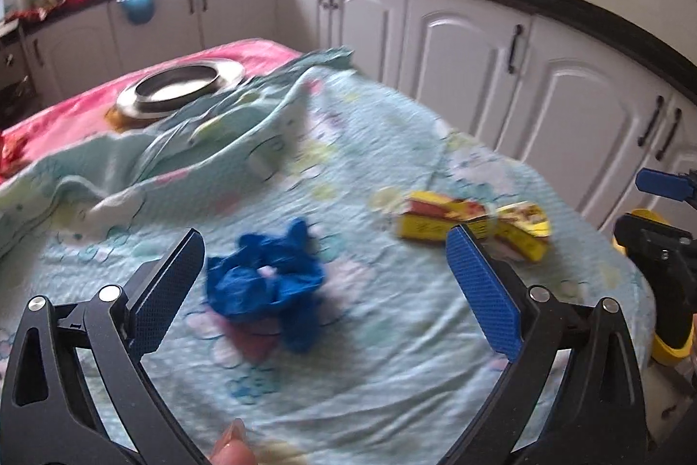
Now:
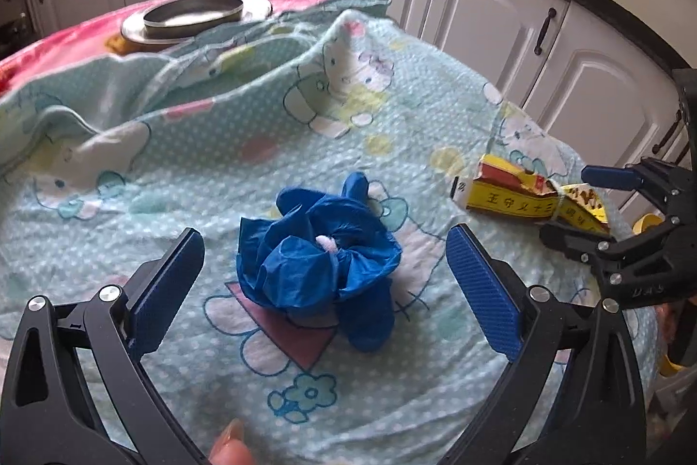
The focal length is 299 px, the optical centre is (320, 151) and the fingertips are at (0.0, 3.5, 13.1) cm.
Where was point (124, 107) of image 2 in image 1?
[124, 175]
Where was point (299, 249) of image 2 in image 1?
[243, 275]
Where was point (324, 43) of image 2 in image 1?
[282, 108]
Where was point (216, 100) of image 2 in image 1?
[192, 168]
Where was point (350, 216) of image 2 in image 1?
[285, 251]
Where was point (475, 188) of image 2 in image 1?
[406, 221]
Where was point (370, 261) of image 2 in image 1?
[298, 283]
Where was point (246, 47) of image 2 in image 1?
[218, 117]
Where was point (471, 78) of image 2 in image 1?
[422, 117]
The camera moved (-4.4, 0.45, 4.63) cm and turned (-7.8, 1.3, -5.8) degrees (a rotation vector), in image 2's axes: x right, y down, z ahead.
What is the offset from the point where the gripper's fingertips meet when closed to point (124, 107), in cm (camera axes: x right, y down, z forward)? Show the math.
Same point in image 1: (124, 175)
Lens distortion: too large to triangulate
Estimated depth ≈ 17.8 cm
Right of the camera ≈ -14.0 cm
Down from the camera ≈ -3.1 cm
From the fingertips = (right, down, depth) − fingertips = (-14.0, -3.1, 17.8) − (0.0, 3.5, 13.1) = (-14.0, -6.6, 4.7) cm
Would closing now pinch that exact spot? no
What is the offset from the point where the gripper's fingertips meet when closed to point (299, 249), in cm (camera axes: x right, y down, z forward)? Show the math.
Same point in image 1: (243, 275)
Lens distortion: too large to triangulate
Estimated depth ≈ 11.2 cm
Right of the camera = (x − centre x) × depth ÷ focal length = (299 − 320) × 11.2 ÷ 299 = -0.8 cm
Down from the camera = (y − centre y) × depth ÷ focal length = (249 − 151) × 11.2 ÷ 299 = 3.7 cm
From the fingertips = (right, down, depth) − fingertips = (-0.8, 3.7, 11.2) − (0.0, 3.5, 13.1) = (-0.8, 0.2, -1.9) cm
Would closing now pinch that exact spot? yes
